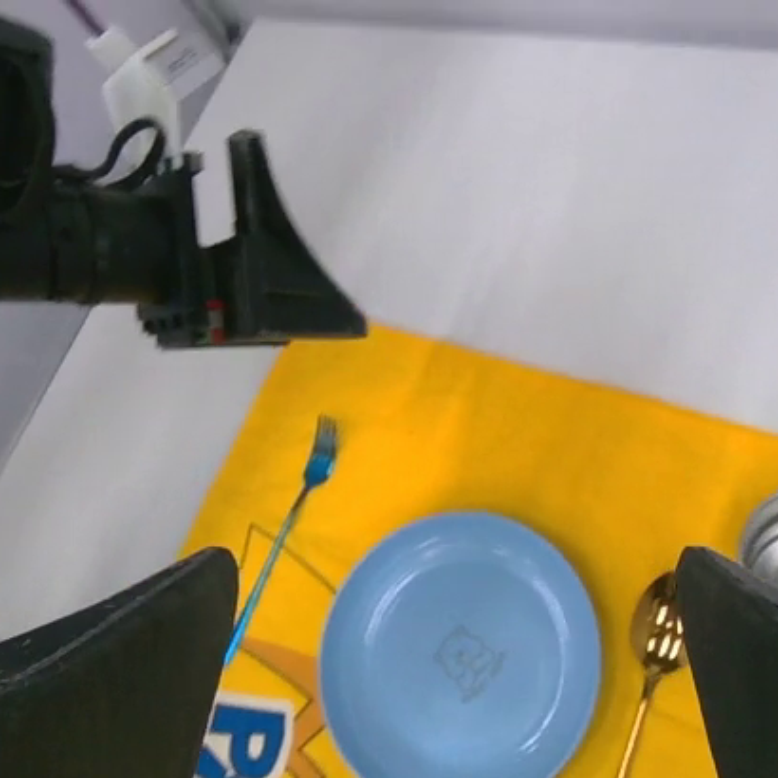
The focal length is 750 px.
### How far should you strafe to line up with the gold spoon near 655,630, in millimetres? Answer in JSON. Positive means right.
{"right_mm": 117}

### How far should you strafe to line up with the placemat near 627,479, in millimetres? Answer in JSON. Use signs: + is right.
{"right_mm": 112}

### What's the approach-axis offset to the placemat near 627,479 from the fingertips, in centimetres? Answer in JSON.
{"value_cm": 24.2}

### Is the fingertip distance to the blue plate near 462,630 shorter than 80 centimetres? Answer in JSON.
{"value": true}

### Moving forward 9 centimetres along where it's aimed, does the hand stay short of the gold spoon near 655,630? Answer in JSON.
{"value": true}

